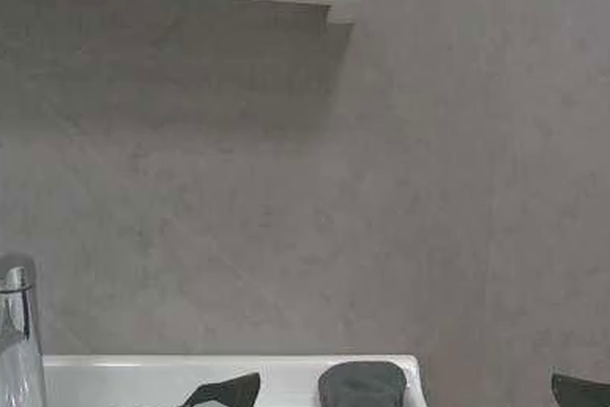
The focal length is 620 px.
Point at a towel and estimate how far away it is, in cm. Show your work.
Pixel: (361, 399)
Opposite edges: (319, 400), (405, 400)
Apparent span = 405 - 319 = 86 px
Actual span ~ 8.8 cm
Depth = focal length * actual span / apparent span = 620 * 8.8 / 86 = 63.4 cm
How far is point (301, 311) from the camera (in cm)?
67.8
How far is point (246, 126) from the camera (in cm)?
63.1
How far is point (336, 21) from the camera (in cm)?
61.8
